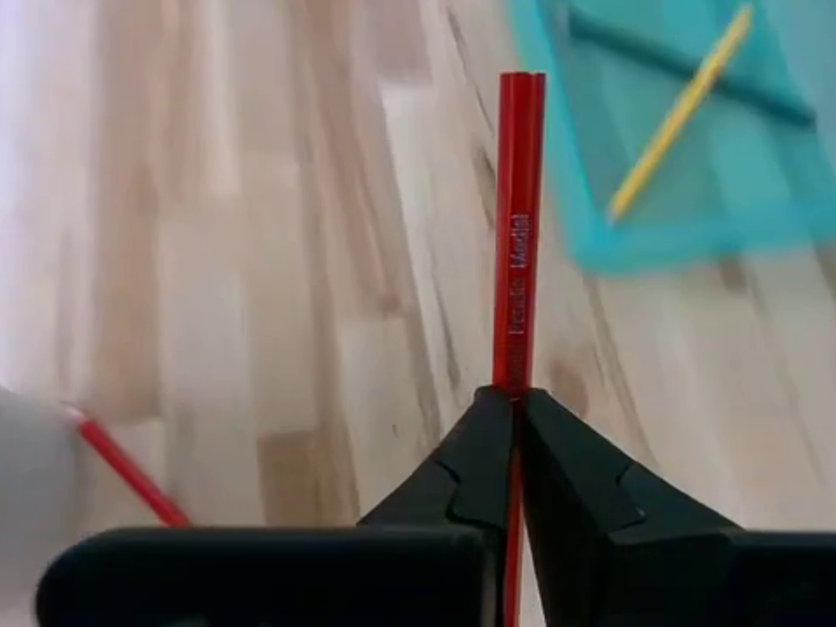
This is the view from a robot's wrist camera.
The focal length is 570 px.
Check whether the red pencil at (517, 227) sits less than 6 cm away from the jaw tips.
Yes.
